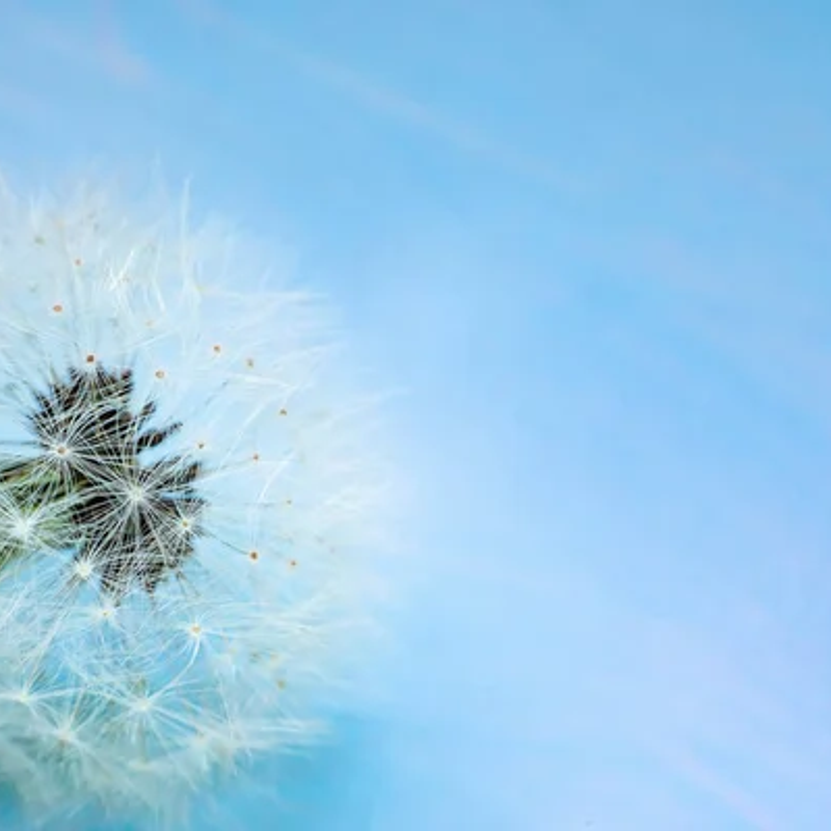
Seen from the camera, the fluffy white sphere at (113,495) lies at a depth of 0.139 metres.
